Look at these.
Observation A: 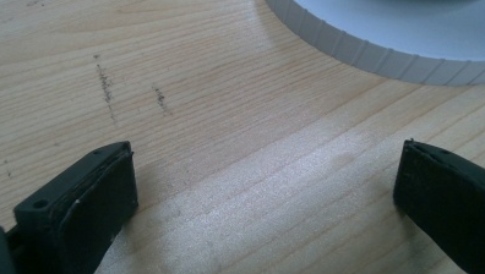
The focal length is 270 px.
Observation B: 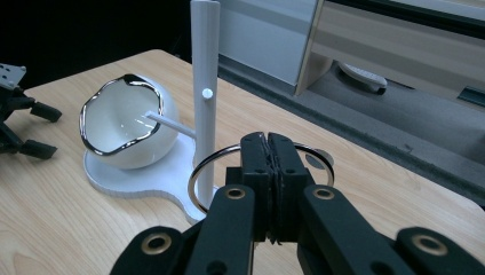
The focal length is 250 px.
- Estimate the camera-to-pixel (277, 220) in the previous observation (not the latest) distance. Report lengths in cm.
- Approximately 10.6 centimetres.
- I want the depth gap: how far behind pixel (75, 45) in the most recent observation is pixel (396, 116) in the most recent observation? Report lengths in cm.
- The gap is 42.2 centimetres.
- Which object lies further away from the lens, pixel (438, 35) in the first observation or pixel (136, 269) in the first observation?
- The farther one is pixel (438, 35) in the first observation.
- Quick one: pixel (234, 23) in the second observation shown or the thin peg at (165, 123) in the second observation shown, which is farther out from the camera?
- Pixel (234, 23) in the second observation shown is farther.
